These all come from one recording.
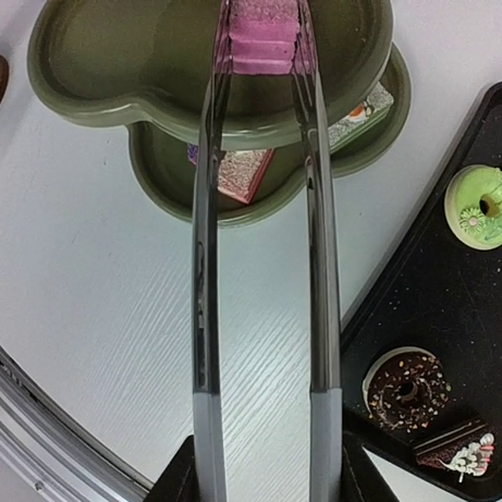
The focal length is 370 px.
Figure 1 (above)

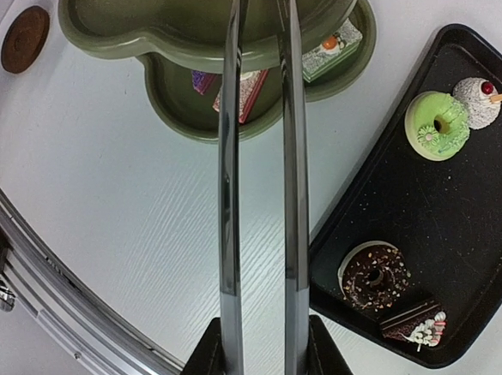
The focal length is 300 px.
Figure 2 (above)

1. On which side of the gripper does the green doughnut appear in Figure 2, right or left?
right
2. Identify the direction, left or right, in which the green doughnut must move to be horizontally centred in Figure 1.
left
